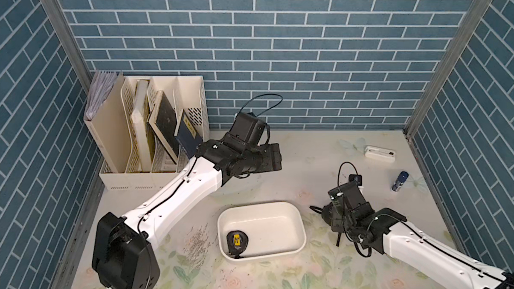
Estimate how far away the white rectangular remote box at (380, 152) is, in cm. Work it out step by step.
Real size ≈ 11.8 cm
Edges: (364, 150), (396, 155)
Apparent size = sqrt((396 - 364)^2 + (155 - 150)^2) = 32 px
Focal length ≈ 310 px
Depth = focal length * real size / apparent size = 310 * 11.8 / 32 = 114.3 cm
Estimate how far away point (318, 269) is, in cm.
89.1
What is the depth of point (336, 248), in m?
0.933
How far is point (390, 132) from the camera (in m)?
1.253
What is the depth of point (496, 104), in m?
0.846
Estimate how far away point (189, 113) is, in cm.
113.6
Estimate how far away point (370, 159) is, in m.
1.140
